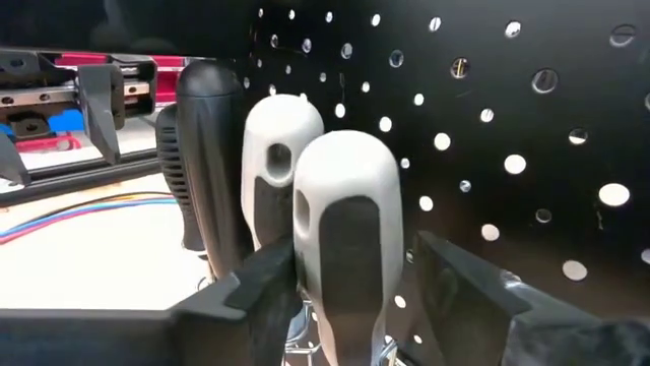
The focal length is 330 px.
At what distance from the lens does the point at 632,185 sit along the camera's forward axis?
8.4 cm

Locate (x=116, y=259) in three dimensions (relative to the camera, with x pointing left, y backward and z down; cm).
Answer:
(22.8, -35.3, 8.2)

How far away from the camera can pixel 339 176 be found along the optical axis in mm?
80

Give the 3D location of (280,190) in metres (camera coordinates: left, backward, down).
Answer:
(0.015, -0.105, 0.002)

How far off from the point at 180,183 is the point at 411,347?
137 mm

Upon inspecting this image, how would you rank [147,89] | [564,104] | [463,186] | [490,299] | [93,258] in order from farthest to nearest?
[93,258] > [147,89] > [463,186] > [564,104] > [490,299]

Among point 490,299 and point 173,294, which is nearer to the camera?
point 490,299

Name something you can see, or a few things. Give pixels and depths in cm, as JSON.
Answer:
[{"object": "white-and-grey-handled screwdriver", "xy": [345, 234], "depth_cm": 8.3}]

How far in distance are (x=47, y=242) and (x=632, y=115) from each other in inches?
19.44

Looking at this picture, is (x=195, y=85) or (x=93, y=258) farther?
(x=93, y=258)

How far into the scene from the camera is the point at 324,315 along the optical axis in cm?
9.1

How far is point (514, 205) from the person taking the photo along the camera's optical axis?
10.5 centimetres

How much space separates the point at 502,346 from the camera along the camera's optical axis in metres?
0.061

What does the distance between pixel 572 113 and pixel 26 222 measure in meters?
0.536

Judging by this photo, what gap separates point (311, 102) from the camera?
16.1 centimetres

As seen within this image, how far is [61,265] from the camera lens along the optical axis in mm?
338

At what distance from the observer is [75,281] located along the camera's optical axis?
321mm
